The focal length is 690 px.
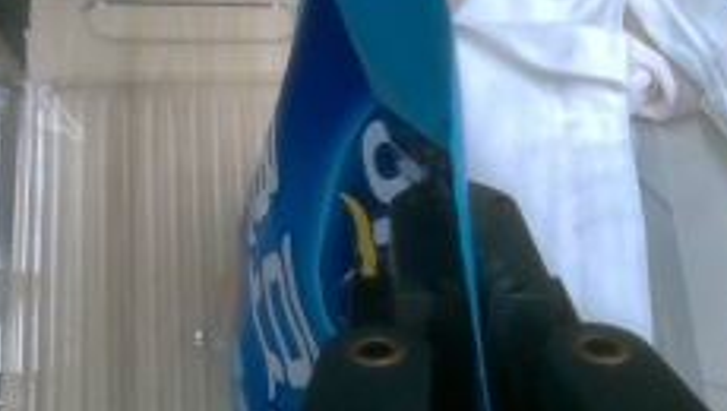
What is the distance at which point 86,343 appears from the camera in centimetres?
30.3

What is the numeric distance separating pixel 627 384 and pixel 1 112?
30.6 centimetres

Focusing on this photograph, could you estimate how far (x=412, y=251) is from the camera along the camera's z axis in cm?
9.3

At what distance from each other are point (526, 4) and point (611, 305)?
6.37 inches

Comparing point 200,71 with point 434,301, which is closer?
point 434,301

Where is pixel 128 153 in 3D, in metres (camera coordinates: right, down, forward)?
(-0.111, -0.025, 0.326)

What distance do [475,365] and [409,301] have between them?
0.037ft

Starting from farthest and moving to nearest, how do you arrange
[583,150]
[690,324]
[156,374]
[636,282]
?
[690,324] > [156,374] > [583,150] > [636,282]

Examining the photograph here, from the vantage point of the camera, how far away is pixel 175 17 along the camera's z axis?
347 mm

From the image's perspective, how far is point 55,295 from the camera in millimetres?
306

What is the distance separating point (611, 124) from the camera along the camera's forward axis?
285mm

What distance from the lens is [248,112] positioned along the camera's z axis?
340mm

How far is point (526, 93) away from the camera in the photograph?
29.8cm

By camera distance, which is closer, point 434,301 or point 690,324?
point 434,301

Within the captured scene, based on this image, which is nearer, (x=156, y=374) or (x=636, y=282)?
(x=636, y=282)

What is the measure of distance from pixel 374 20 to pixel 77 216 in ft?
0.854

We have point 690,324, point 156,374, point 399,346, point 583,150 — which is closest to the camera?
point 399,346

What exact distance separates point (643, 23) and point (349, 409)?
1.078ft

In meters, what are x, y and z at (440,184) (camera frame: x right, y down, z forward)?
(0.011, -0.003, 0.099)

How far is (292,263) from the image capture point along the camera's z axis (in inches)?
6.34

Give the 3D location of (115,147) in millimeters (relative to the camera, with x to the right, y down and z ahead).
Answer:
(-117, -28, 326)

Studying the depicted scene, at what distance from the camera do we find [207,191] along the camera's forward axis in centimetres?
32.7

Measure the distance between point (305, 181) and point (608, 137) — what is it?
0.587 ft
